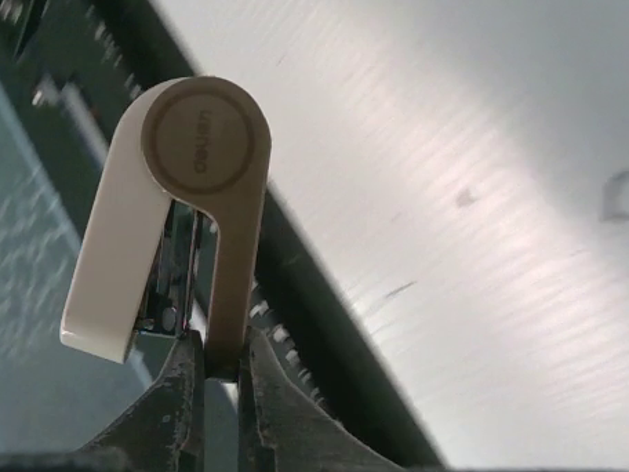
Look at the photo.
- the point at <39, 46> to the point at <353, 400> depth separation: 91 mm.
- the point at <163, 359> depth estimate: 341 mm.
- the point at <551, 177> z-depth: 195 mm.
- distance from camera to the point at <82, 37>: 330 mm.
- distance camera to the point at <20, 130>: 394 mm.
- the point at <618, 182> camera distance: 184 mm.
